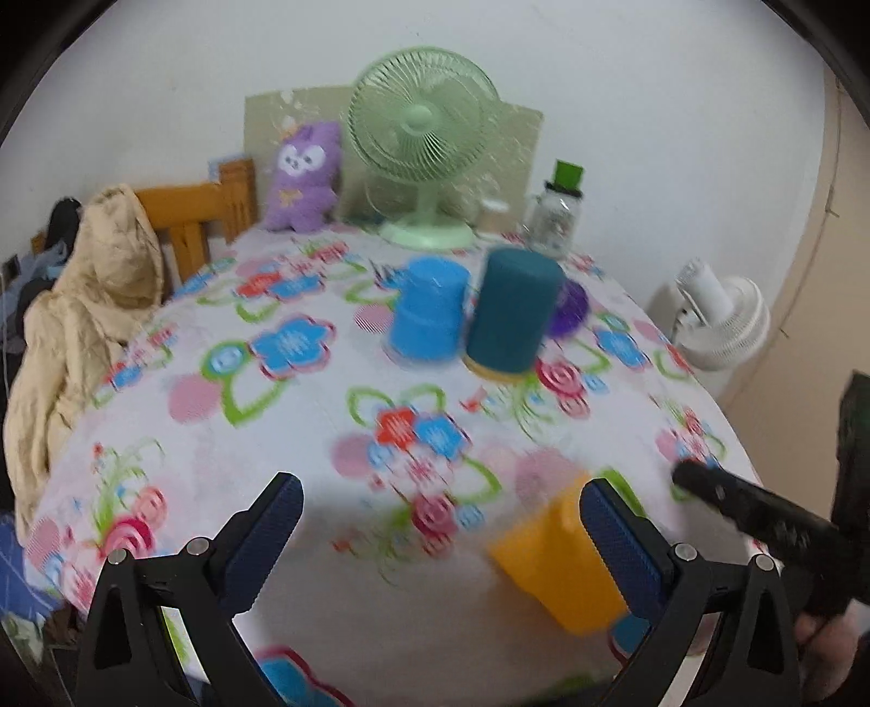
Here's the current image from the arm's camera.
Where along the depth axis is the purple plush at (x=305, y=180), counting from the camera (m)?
0.481 meters
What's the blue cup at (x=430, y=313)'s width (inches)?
2.3 inches
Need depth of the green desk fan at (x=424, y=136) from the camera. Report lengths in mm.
363 millimeters
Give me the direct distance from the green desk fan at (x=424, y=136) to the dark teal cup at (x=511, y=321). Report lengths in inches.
12.2 inches
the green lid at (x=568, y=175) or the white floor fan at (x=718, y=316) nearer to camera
the green lid
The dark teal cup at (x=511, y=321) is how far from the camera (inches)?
10.1 inches
